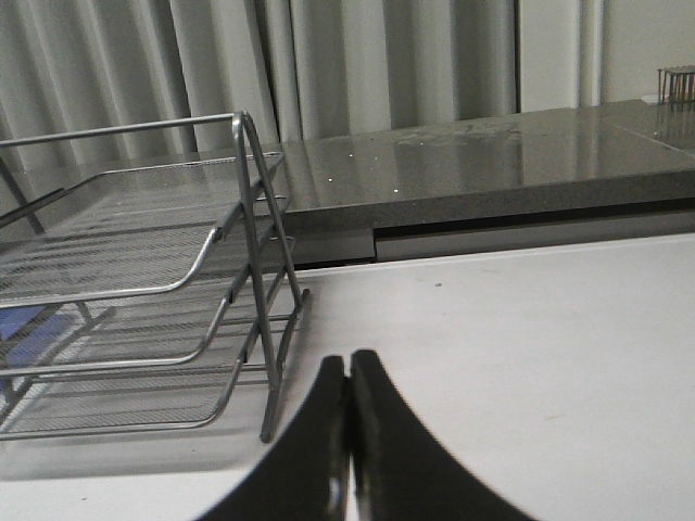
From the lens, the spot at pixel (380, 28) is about 134.1 centimetres away.
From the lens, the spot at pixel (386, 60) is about 137.1 centimetres away.
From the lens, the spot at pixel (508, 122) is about 120.5 centimetres away.
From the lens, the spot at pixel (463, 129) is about 120.1 centimetres away.
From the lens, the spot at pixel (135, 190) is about 73.8 centimetres away.
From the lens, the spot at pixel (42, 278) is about 48.5 centimetres away.
